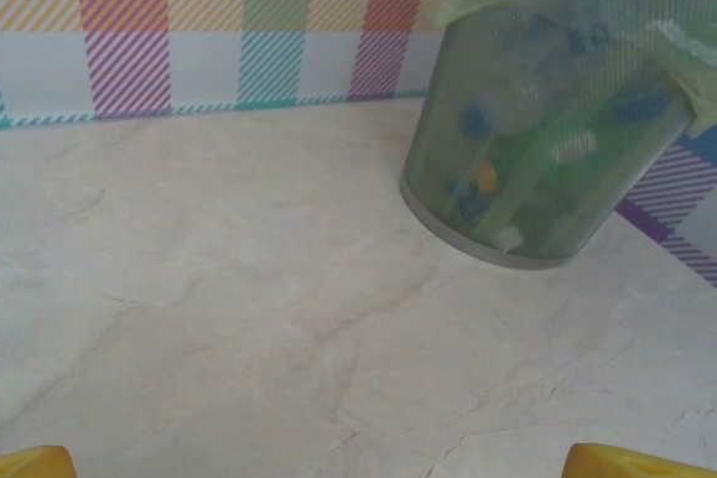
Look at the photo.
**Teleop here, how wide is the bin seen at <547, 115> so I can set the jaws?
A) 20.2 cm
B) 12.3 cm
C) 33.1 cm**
A

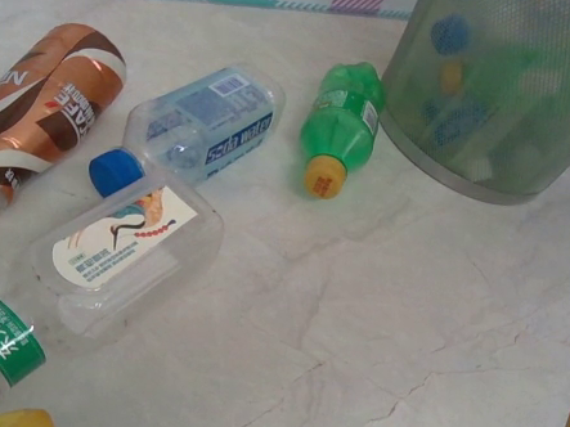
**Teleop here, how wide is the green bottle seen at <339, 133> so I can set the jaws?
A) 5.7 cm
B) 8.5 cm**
A

